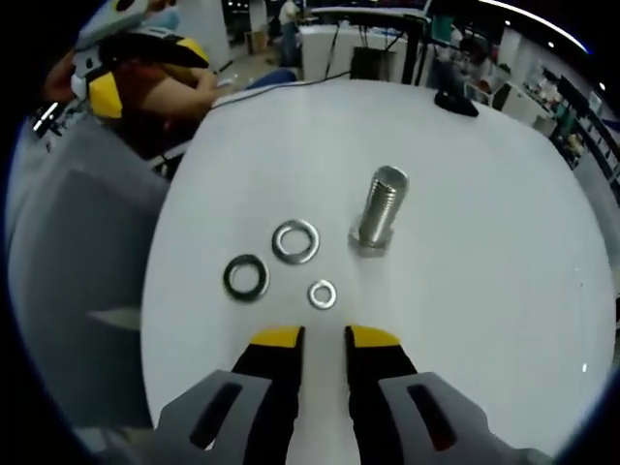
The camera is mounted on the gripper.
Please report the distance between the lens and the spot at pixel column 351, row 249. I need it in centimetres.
14.9
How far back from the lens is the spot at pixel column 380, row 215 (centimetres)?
11.1
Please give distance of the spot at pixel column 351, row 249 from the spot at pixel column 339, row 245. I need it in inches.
0.4
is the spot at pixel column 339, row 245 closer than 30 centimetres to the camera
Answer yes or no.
Yes
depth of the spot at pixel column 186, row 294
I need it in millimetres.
135
